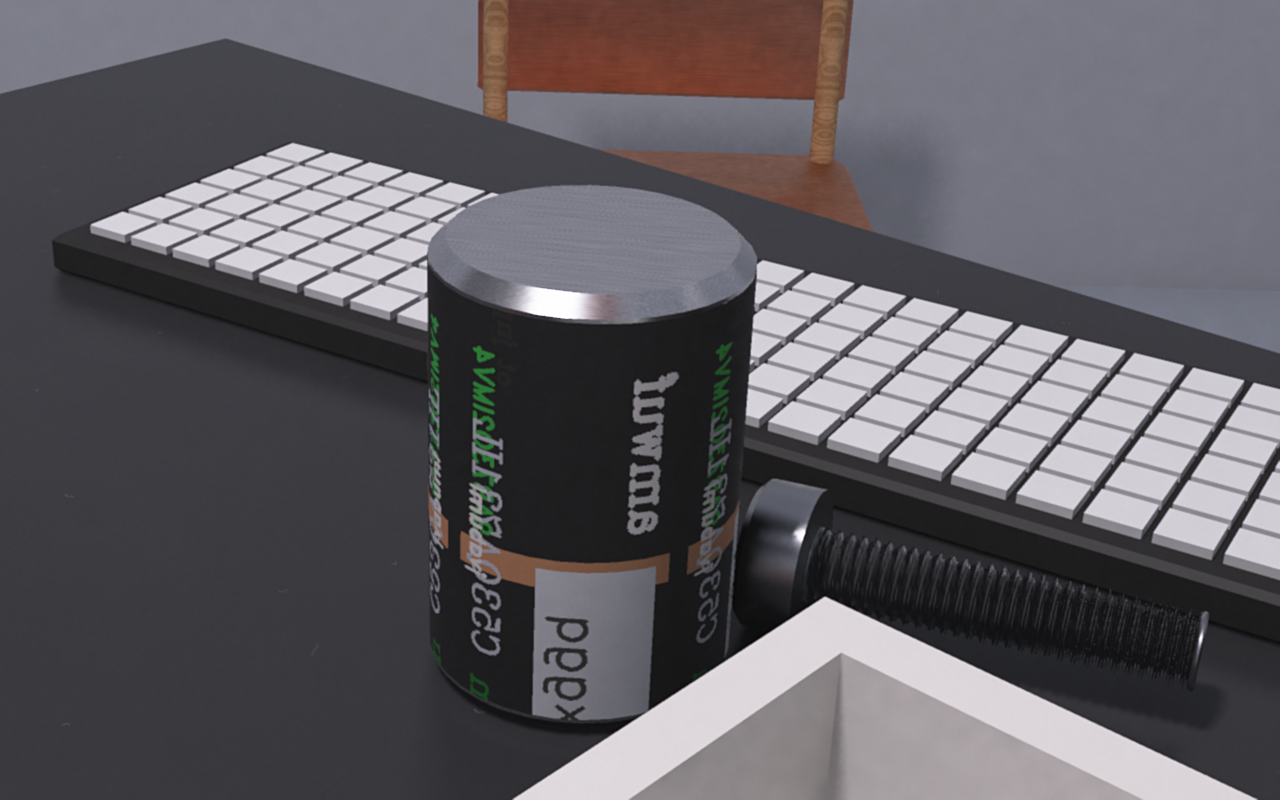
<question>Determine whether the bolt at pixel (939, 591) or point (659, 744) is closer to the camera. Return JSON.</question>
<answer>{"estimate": "point (659, 744)"}</answer>
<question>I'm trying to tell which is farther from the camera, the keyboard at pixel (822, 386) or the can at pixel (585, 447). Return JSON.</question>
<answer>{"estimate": "keyboard"}</answer>
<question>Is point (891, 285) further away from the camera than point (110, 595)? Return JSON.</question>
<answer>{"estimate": true}</answer>
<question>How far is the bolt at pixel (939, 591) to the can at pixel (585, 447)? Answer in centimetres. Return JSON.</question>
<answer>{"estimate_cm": 10.6}</answer>
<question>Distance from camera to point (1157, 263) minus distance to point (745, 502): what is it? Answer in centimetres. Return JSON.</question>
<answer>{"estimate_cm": 255.3}</answer>
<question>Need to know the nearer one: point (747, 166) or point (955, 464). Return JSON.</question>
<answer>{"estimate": "point (955, 464)"}</answer>
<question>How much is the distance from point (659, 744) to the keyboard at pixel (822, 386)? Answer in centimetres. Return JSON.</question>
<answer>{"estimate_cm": 27.2}</answer>
